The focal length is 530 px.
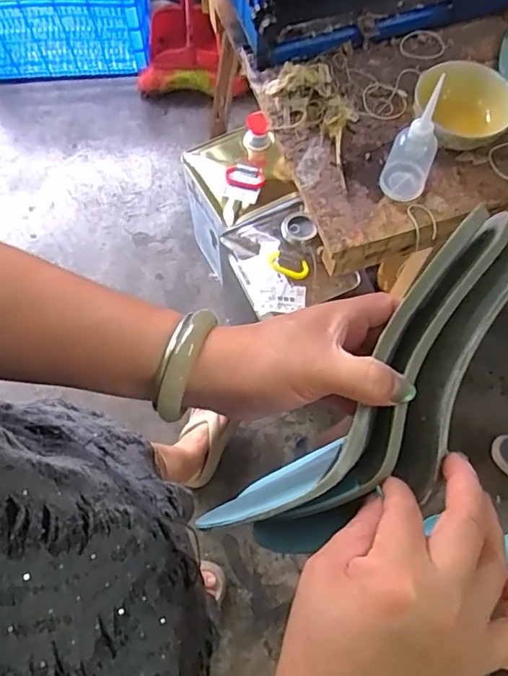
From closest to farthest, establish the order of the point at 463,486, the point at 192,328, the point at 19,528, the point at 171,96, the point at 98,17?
1. the point at 19,528
2. the point at 463,486
3. the point at 192,328
4. the point at 98,17
5. the point at 171,96

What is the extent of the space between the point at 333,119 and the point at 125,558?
2.408 feet

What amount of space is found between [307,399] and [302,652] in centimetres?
11.6

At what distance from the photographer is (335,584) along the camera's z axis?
23.6 centimetres

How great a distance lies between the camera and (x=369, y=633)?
218 mm

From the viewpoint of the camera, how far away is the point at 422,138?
711mm

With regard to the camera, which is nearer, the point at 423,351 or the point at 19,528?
the point at 19,528

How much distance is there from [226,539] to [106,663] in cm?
109.6

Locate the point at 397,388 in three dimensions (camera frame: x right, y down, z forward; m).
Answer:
(0.076, 0.027, 0.281)

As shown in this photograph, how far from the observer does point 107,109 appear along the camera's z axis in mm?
1751

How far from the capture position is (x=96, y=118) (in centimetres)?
174.3

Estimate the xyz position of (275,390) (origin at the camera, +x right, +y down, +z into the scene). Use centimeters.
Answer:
(1.1, 2.8, 28.6)

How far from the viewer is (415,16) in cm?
89.4

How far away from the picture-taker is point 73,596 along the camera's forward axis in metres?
0.22

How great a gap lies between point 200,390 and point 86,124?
169.4cm

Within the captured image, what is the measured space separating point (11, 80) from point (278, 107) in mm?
1386

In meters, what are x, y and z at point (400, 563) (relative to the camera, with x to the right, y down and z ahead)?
(0.063, 0.098, 0.231)

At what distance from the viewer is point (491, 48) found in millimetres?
912

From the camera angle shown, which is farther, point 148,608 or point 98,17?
point 98,17

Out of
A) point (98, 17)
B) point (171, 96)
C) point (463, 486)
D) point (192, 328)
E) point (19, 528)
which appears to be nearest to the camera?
point (19, 528)

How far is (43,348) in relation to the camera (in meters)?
0.30

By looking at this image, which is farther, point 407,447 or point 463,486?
point 407,447

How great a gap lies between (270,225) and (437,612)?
1.03 m
